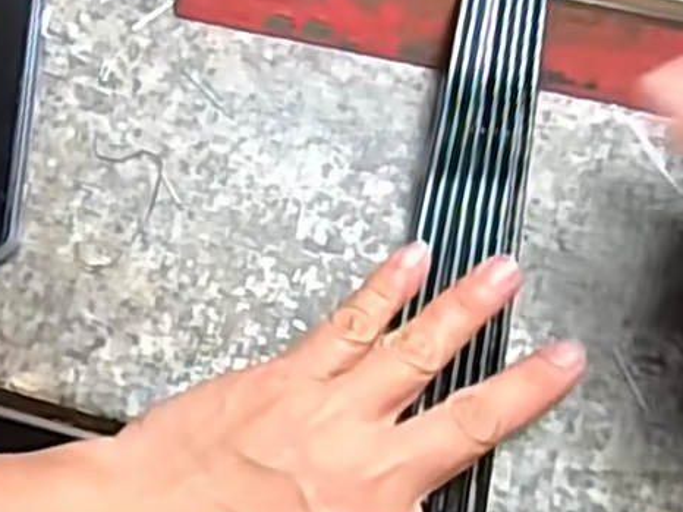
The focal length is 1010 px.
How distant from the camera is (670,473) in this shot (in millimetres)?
355

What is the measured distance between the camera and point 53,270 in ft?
1.11

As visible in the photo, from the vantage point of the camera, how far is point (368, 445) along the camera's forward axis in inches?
12.13

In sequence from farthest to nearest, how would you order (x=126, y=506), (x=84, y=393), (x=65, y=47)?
(x=65, y=47) > (x=84, y=393) > (x=126, y=506)

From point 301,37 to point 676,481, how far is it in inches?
7.74

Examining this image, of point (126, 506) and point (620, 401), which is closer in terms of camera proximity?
point (126, 506)

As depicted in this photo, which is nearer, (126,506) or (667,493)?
(126,506)

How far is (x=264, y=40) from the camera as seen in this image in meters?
0.38

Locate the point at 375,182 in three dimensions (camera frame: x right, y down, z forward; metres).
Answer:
(0.012, -0.027, 0.368)

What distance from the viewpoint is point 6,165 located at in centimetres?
33.1

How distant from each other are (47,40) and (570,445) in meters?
0.23

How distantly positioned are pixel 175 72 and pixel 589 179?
156 millimetres

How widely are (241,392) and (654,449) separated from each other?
0.14 meters

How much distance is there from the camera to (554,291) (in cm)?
36.8

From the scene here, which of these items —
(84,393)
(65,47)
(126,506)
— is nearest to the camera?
(126,506)

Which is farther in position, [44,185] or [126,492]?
[44,185]

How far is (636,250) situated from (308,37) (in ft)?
0.46

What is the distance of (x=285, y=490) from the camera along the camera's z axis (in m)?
0.30

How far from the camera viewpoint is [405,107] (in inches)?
14.90

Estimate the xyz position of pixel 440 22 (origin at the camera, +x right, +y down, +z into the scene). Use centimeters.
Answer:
(3.6, -8.6, 37.4)

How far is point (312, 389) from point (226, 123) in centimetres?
10.8

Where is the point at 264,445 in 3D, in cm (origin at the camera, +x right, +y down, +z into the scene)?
(-2.3, 5.5, 30.2)

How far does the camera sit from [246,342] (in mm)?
344
